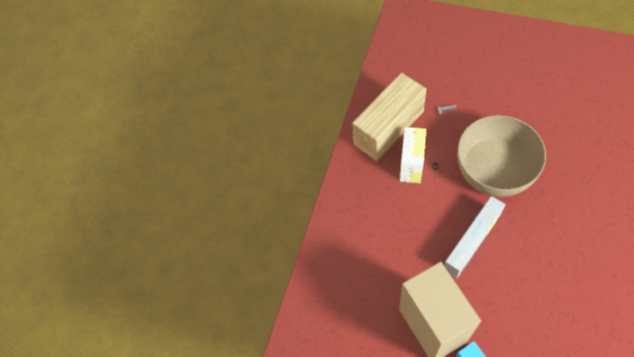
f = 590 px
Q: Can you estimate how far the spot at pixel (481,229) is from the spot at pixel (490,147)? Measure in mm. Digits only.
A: 191
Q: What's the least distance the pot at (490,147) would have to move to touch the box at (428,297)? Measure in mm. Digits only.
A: 191
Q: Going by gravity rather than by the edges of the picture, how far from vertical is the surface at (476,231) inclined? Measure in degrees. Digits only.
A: 89
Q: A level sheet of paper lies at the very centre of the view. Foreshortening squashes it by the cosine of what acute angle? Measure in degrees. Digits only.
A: 27
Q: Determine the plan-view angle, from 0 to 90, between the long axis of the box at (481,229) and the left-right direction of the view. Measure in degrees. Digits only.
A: 52
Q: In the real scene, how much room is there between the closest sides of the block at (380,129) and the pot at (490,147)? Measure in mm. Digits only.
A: 102
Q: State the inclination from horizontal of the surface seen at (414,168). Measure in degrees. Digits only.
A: 88
